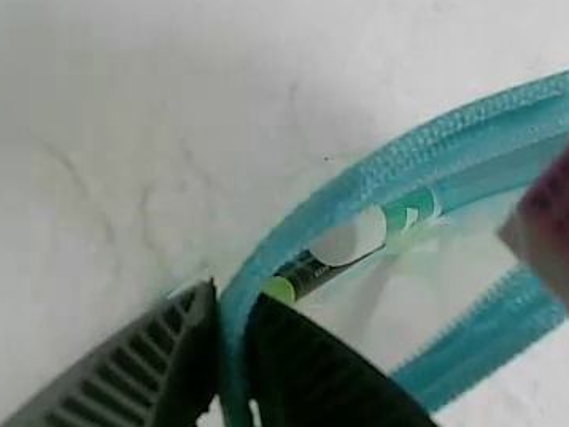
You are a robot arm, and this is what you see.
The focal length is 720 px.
The camera is separated from the surface at <59, 145> by 0.31 m.
The straight-line distance between the surface at <288, 359> and the surface at <91, 105> is 0.23 m.
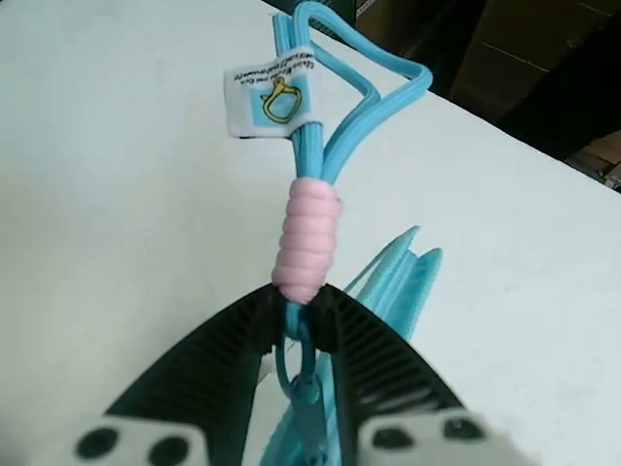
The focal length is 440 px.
The camera is separated from the pink bead seen at <309, 243> by 0.13 m.
The straight-line distance between the surface at <561, 316> and the pink bead seen at <309, 243> is 0.30 m.
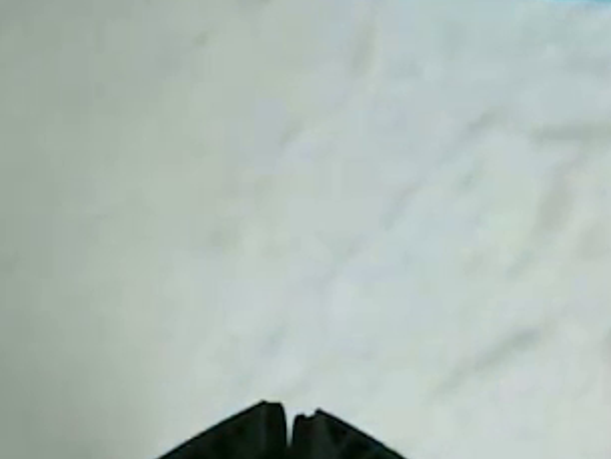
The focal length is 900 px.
The camera is separated from the surface at <375, 373> by 0.24 m.
The straight-line distance between the surface at <375, 373> and the surface at <365, 337> is 0.01 m.
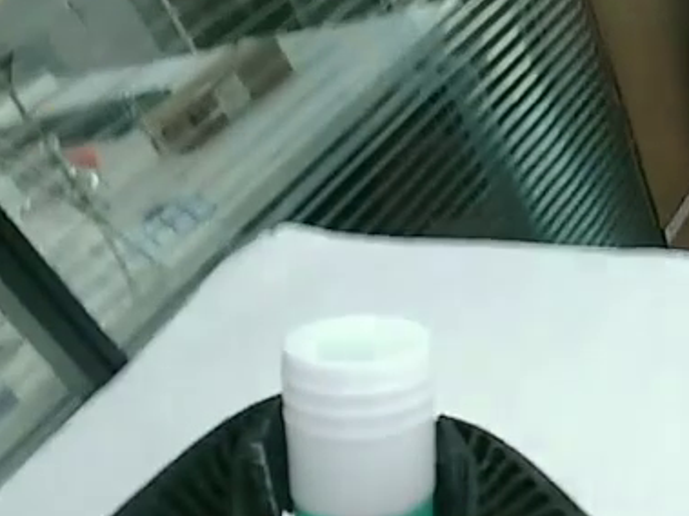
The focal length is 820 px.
The camera is separated from the surface at <259, 37> by 0.81 m.
The straight-line distance between the surface at <293, 57> and the surface at <15, 446> is 0.44 m.
